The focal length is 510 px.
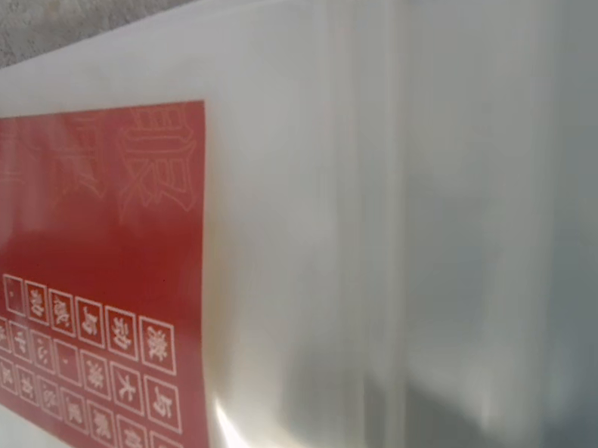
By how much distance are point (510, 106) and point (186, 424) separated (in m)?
0.099

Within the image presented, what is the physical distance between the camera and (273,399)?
0.113 metres

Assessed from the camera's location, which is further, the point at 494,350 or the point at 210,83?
the point at 210,83

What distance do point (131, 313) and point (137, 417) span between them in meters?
0.028

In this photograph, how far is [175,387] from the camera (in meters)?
0.127

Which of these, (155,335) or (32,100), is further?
(32,100)

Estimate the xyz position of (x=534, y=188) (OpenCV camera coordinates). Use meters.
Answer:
(0.037, -0.005, 0.087)

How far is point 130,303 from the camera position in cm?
13.3

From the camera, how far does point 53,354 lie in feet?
0.503

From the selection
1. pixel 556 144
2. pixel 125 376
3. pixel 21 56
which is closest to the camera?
pixel 556 144

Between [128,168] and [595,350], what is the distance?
10.5 cm

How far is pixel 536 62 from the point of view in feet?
0.279

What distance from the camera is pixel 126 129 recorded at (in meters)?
0.128

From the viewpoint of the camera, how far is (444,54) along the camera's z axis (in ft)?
0.303

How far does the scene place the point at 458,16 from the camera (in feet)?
0.298

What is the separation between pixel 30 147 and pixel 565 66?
0.468 feet

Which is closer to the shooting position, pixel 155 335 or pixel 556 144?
pixel 556 144

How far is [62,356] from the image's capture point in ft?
0.496

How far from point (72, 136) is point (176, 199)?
4.4cm

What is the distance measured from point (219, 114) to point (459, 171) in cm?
5.2

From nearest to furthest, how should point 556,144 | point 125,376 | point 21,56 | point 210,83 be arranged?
point 556,144
point 210,83
point 125,376
point 21,56

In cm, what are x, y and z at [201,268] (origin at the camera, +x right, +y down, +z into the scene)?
(-2.4, 1.0, 11.9)

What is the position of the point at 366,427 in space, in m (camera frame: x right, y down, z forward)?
(0.013, 0.038, 0.104)
